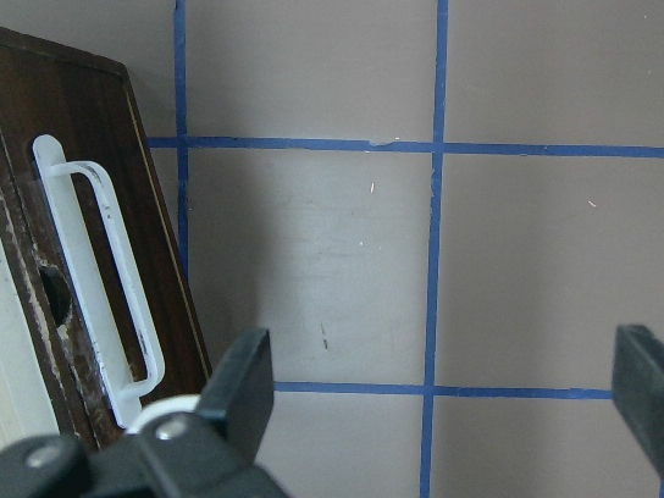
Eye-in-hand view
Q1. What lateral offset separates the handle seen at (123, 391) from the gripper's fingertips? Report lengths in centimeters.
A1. 20.0 centimeters left.

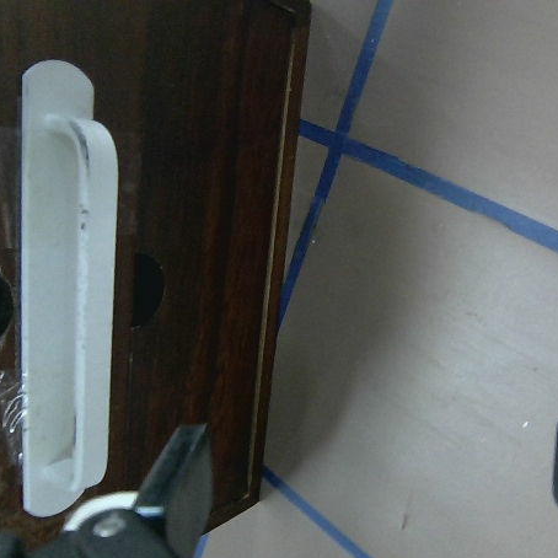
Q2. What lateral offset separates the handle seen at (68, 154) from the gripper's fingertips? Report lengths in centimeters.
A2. 12.1 centimeters left.

